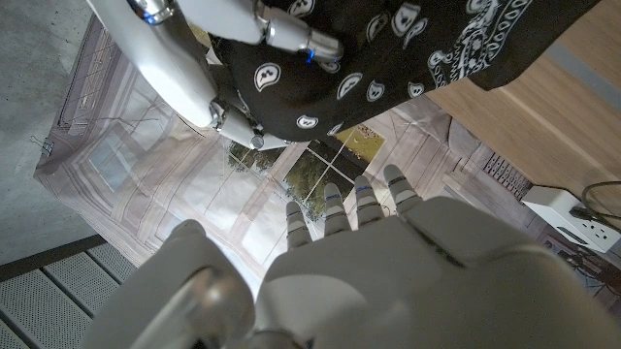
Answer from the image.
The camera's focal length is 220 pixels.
Q1. what depth is the point at 128,65 at
Give it in m.
A1. Approximately 0.655 m.

Q2. Please determine whether the point at 133,156 is closer to the camera than the point at 563,146.
A2. No.

Q3. How far from the camera would you say the point at 245,121 is in m?
A3. Approximately 0.202 m.

Q4. Who's closer to the camera, the point at 186,199 or the point at 111,91?
A4. The point at 186,199.

Q5. Calculate the distance from the point at 245,121 to the point at 425,158. Give it in m.
A5. Approximately 0.457 m.

Q6. What distance separates the point at 425,158 from the camera in m?
A6. Approximately 0.509 m.

